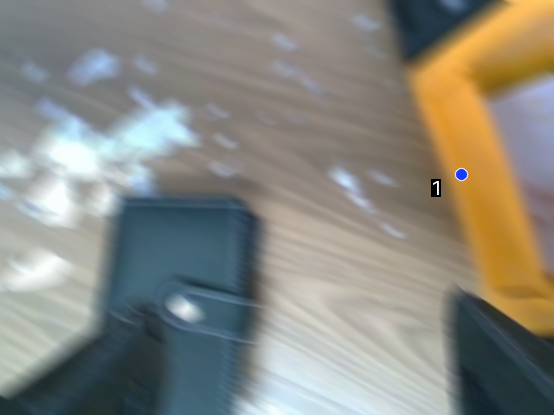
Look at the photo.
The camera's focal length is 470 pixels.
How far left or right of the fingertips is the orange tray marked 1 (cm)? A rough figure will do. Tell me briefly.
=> Roughly 7 centimeters to the right.
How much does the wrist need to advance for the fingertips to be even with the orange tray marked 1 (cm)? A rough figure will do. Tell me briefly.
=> Approx. 11 centimeters.
